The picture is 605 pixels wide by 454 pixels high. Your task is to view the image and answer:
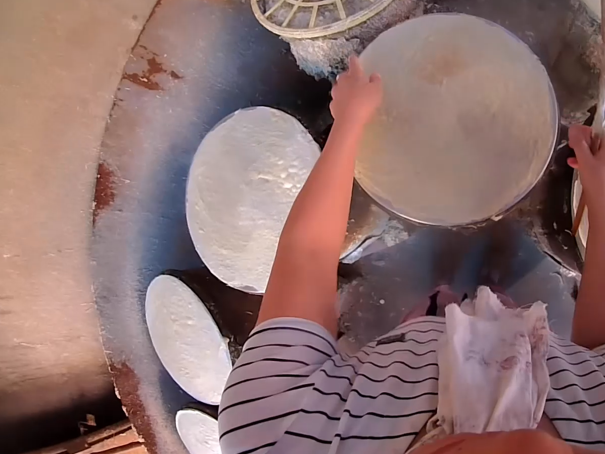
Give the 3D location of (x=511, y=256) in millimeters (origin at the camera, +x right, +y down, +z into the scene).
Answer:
(847, 147, 1070)

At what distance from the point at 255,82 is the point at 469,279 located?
3.762 ft

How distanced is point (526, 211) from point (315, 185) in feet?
2.252

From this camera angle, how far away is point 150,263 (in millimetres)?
951

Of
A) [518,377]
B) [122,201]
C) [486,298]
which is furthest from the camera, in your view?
[122,201]

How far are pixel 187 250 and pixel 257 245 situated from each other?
21.43 inches

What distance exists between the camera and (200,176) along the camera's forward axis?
2.241ft

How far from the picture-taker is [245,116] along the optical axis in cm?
61.5

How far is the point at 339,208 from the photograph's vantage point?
1.308 ft

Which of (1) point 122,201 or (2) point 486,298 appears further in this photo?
(1) point 122,201

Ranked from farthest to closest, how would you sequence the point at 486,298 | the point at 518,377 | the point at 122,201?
the point at 122,201 → the point at 486,298 → the point at 518,377

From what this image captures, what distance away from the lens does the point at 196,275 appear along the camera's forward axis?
77.9cm

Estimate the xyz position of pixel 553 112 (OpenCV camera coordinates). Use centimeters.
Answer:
(38.2, -17.1, 33.9)

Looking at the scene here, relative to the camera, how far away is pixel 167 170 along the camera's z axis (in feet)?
3.011

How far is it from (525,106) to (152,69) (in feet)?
2.936

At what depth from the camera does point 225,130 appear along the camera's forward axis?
2.093 feet

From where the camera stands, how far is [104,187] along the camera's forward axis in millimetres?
762

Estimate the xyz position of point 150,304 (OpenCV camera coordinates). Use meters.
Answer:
(-0.457, 0.235, 0.828)

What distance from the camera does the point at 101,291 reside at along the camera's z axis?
2.665 feet

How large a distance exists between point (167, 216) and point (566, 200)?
1.069 m

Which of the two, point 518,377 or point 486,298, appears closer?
point 518,377

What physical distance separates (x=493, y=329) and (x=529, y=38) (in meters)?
1.503
